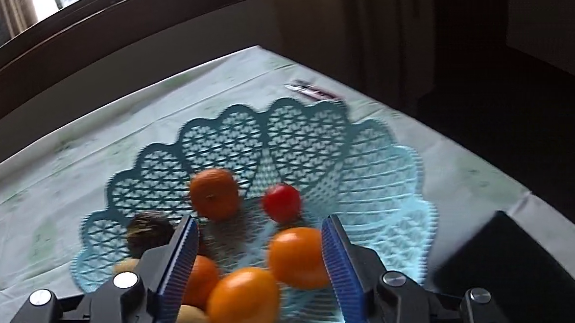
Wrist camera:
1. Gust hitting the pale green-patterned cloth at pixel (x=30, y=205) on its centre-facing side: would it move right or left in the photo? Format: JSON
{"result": "left"}
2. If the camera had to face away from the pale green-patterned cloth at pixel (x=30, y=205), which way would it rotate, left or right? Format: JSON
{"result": "right"}
